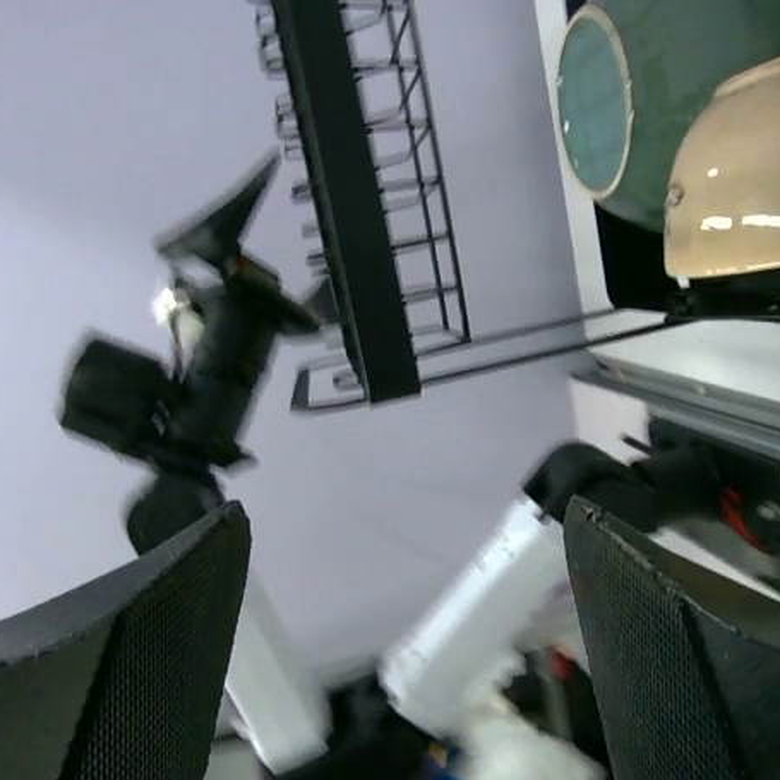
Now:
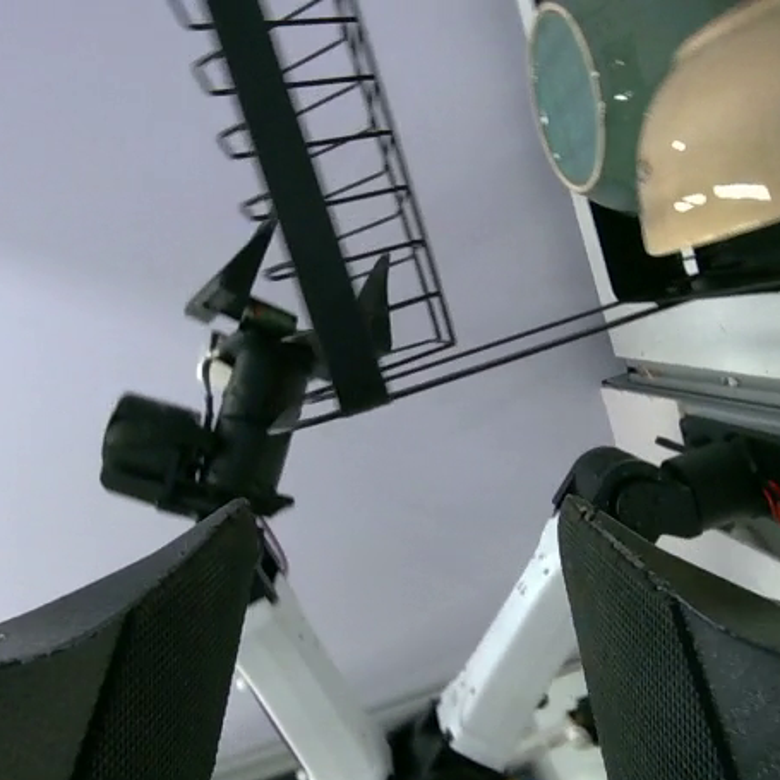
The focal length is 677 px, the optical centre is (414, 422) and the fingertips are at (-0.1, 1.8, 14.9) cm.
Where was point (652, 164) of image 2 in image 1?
[684, 189]
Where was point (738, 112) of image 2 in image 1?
[774, 152]
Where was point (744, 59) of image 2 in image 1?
out of view
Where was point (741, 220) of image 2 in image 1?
[765, 256]
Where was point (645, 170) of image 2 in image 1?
[676, 194]
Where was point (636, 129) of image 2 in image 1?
[668, 150]
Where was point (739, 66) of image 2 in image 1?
out of view
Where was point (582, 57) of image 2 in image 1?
[617, 68]
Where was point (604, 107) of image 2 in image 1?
[632, 119]
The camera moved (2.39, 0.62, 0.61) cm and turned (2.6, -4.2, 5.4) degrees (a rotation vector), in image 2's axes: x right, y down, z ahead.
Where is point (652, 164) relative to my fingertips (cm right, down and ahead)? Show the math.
Match in image 1: (684, 189)
Lens distortion: small
Corrected for the turn = (684, 189) rotated by (-2.6, 4.2, -5.4) degrees = (716, 189)
Disparity in x = 716 - 652 = 64 px
Pixels from centre = 716 - 414 = 302 px
Depth = (focal length * move right - pixels from centre * move ahead) / disparity = (677 * 2.39 - 302 * 0.61) / 64 = (1618.03 - 184.22) / 64 = 1433.81 / 64 = 22.4 cm
Right of the camera = (x - centre x) * depth / focal length = (652 - 414) * 22.4 / 677 = 7.9 cm
Down from the camera = (y - centre y) * depth / focal length = (164 - 422) * 22.4 / 677 = -8.5 cm
Offset = (right, down, depth) - fingertips = (7.9, -8.5, 22.4) - (-0.1, 1.8, 14.9) = (8.0, -10.3, 7.5) cm
Would closing now pinch that exact spot? no
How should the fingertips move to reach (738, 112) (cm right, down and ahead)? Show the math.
Match in image 1: (774, 152)
Lens distortion: small
Corrected for the turn = (774, 152) rotated by (-2.6, 4.2, -5.4) degrees = (806, 141)
Disparity in x = 806 - 738 = 68 px
Pixels from centre = 806 - 414 = 392 px
Depth = (focal length * move right - pixels from centre * move ahead) / disparity = (677 * 2.39 - 392 * 0.61) / 68 = (1618.03 - 239.12) / 68 = 1378.91 / 68 = 20.3 cm
Right of the camera = (x - centre x) * depth / focal length = (738 - 414) * 20.3 / 677 = 9.7 cm
Down from the camera = (y - centre y) * depth / focal length = (112 - 422) * 20.3 / 677 = -9.3 cm
Offset = (right, down, depth) - fingertips = (9.7, -9.3, 20.3) - (-0.1, 1.8, 14.9) = (9.8, -11.1, 5.4) cm
Would closing now pinch that exact spot? no
